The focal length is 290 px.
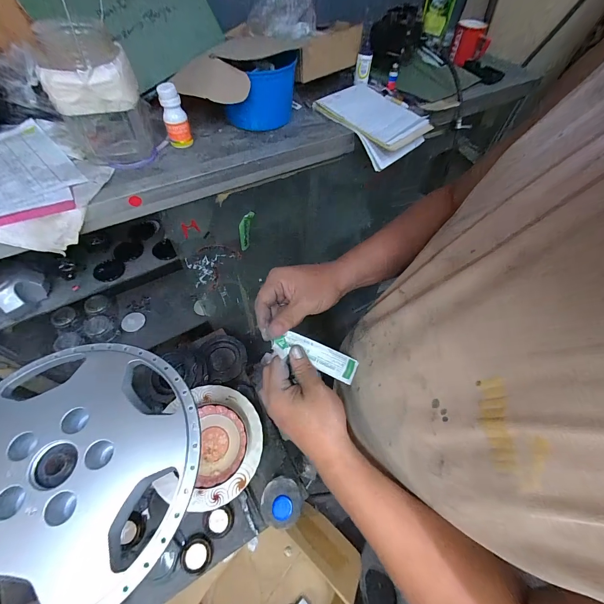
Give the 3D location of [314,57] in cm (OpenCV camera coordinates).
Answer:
(2.5, -49.6, 58.8)

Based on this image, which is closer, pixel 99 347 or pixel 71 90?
pixel 71 90

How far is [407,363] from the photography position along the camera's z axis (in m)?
0.285

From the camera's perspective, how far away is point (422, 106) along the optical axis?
0.684 meters

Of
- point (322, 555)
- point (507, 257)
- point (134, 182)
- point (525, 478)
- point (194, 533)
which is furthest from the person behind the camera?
point (322, 555)

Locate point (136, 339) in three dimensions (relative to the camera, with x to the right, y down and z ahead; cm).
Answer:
(-49.5, 11.3, 86.9)

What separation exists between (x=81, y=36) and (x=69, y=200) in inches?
9.28

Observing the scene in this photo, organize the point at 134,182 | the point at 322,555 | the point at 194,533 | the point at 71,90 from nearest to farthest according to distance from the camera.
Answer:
the point at 71,90
the point at 134,182
the point at 194,533
the point at 322,555

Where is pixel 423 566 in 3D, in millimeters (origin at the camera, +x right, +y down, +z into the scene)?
(105, 228, 250)

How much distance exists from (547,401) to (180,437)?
1.996 ft

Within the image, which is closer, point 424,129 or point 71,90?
point 71,90

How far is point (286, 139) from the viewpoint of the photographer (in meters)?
0.583

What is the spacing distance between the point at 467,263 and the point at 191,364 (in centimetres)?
72.4

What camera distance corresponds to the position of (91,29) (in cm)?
41.8

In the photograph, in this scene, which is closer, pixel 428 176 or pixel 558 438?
pixel 558 438

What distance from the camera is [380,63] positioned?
2.320 feet

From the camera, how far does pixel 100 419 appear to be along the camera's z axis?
0.529 m

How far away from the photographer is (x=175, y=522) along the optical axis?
387 millimetres

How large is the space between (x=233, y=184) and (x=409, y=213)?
331mm

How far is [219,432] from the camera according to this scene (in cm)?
68.8

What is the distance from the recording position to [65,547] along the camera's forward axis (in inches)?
16.97

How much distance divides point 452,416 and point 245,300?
0.696 m

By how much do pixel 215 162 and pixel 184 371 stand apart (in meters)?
0.530
